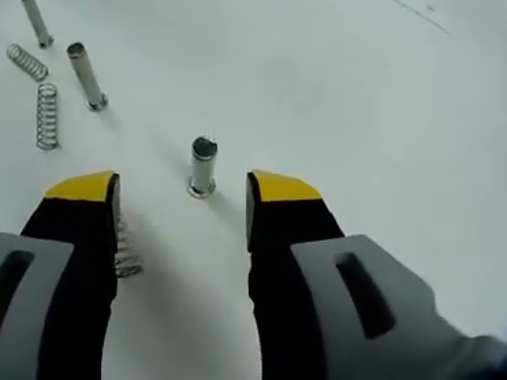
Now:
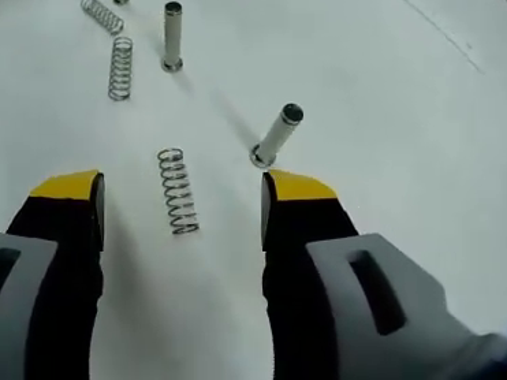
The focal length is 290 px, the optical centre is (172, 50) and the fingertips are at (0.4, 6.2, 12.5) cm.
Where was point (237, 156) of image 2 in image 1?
[170, 192]
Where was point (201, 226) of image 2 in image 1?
[144, 266]
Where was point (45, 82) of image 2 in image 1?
out of view
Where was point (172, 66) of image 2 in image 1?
[98, 105]
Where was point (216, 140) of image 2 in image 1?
[148, 176]
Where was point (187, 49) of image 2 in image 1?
[112, 84]
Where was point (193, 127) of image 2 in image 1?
[124, 166]
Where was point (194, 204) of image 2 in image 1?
[131, 247]
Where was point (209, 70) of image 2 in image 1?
[134, 102]
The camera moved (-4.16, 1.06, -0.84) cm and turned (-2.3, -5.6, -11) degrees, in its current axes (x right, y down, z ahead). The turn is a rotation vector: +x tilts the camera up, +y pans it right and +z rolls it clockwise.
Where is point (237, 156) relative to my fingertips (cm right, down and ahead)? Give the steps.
Match in image 1: (170, 192)
Lens distortion: too large to triangulate
Depth by eye ~ 17.4 cm
Right of the camera ~ 4.1 cm
Down from the camera ~ 6.8 cm
Offset = (right, down, depth) - fingertips = (4.1, 6.8, 17.4) - (0.4, 6.2, 12.5) = (3.7, 0.6, 4.9) cm
Between the fingers? no
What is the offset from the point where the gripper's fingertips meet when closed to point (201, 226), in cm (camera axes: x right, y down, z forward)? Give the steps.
Match in image 1: (144, 266)
Lens distortion: too large to triangulate
Depth by eye ~ 14.2 cm
Right of the camera ~ 1.6 cm
Down from the camera ~ 9.9 cm
Offset = (right, down, depth) - fingertips = (1.6, 9.9, 14.2) - (0.4, 6.2, 12.5) = (1.2, 3.7, 1.7) cm
Between the fingers? no
